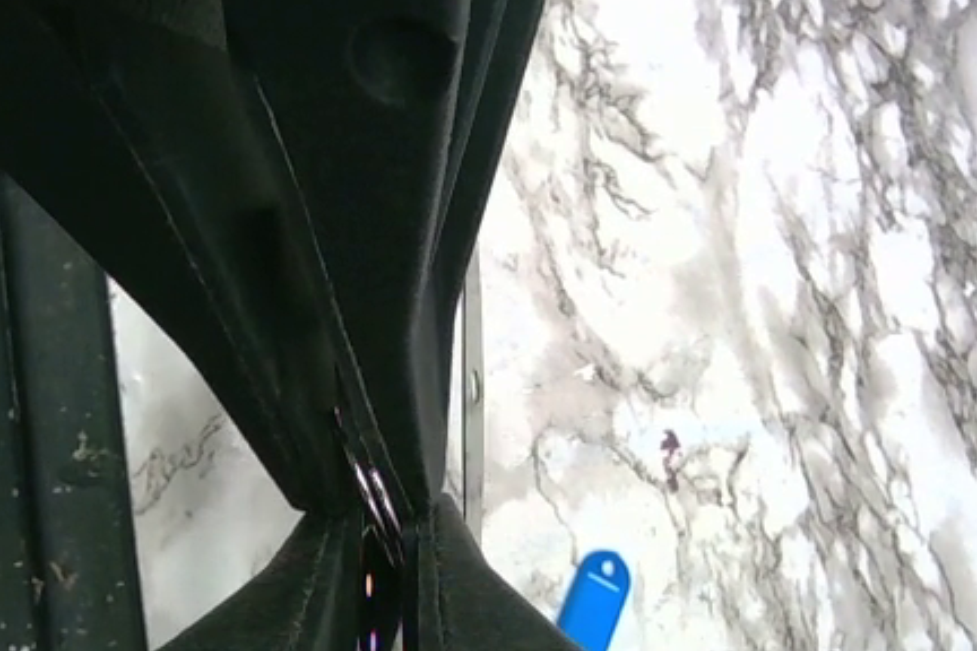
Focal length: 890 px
[INFO] jaw tip to the tiny blue-headed key at (589, 615) distance: 8 inches
